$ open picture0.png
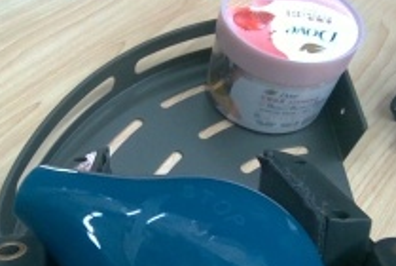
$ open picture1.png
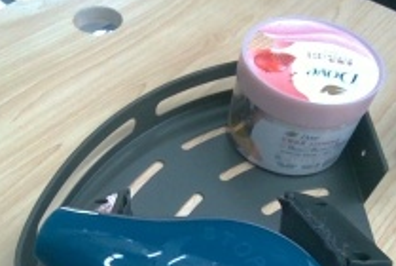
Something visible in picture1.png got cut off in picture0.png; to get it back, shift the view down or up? Up.
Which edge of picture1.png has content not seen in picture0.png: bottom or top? Top.
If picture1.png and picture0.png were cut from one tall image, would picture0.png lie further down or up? Down.
